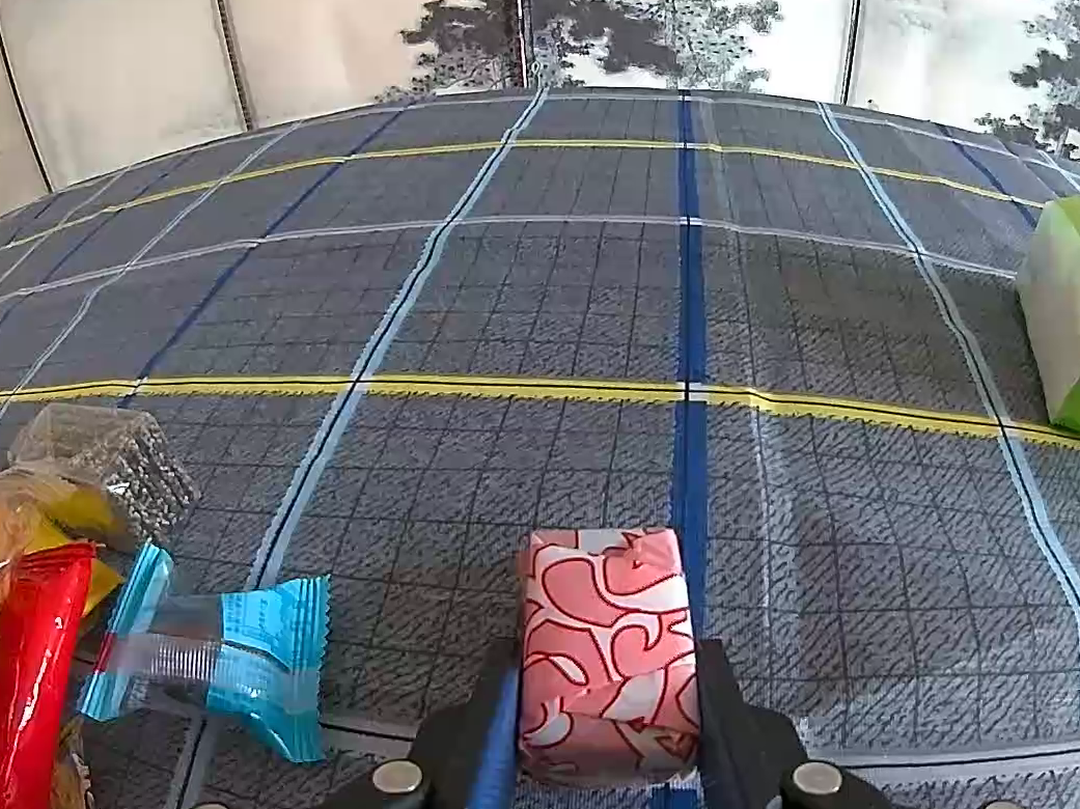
If the arm on the image's right takes whichever of the two is further right, which does it take, the pink-patterned candy seen at (606,714) or the blue wrapper seen at (243,652)?
The pink-patterned candy
If a cover slid in from the right edge of the image, would the blue wrapper seen at (243,652) be hidden before or after the pink-patterned candy seen at (606,714)?
After
